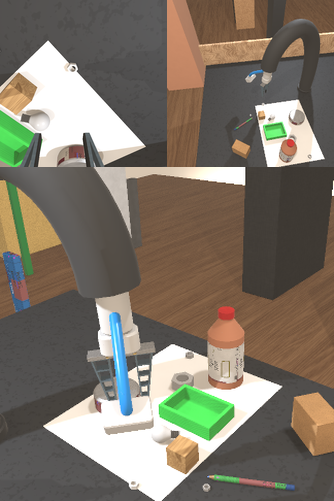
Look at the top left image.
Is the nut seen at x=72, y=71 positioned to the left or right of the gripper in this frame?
Pretty sure it's right.

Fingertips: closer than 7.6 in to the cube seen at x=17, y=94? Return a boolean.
true

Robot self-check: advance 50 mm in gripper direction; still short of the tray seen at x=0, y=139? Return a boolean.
true

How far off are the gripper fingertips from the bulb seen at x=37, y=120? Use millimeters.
I estimate 123 mm.

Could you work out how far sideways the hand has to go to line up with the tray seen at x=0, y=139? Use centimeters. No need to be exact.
That's 12 cm left.

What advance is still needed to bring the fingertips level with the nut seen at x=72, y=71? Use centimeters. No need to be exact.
11 cm along the approach axis.

